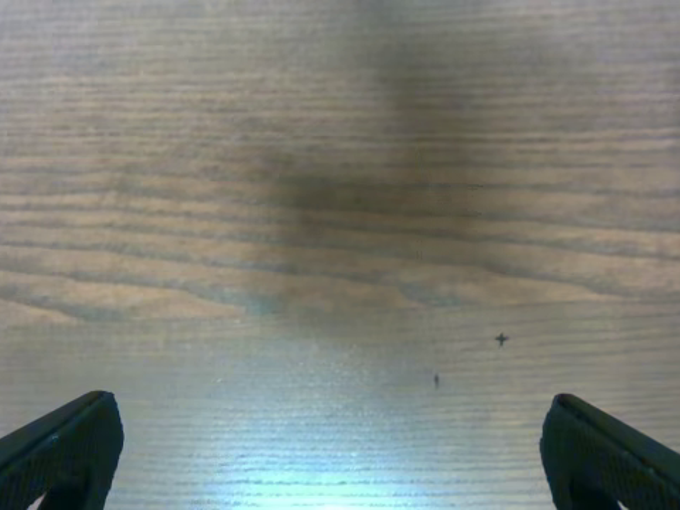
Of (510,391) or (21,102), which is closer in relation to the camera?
(510,391)

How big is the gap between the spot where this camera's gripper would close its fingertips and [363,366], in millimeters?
133

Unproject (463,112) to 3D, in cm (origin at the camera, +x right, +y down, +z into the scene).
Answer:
(6.7, -7.7, 25.0)

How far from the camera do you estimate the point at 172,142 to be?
0.813ft

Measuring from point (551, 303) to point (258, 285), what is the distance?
0.147m

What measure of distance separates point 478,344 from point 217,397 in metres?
0.131

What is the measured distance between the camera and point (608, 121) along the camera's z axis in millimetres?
248

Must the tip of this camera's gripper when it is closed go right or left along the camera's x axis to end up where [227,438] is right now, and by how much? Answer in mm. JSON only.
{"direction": "left", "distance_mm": 51}

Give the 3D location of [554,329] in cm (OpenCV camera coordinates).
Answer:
(10.6, 3.7, 22.9)

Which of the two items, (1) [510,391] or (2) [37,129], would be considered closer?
(1) [510,391]

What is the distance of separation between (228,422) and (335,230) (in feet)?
0.357

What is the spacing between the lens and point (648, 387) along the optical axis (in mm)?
223

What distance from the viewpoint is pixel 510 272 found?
0.234 m

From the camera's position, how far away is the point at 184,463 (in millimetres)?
218

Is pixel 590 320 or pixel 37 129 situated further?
pixel 37 129

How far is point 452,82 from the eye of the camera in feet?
0.829

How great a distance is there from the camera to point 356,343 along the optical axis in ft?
0.748

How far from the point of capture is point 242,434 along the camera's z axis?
221mm

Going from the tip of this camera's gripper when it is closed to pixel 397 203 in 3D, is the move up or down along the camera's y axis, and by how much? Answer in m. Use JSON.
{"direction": "up", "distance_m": 0.061}

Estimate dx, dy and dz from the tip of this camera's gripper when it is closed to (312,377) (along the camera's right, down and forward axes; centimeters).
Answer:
(-1.0, 2.6, 13.0)

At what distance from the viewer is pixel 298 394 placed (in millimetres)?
224

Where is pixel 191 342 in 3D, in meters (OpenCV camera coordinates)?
(-0.074, 0.044, 0.229)

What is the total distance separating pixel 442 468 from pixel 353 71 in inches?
8.25

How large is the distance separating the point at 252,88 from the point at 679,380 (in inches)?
10.34

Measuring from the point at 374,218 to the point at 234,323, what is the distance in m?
0.089
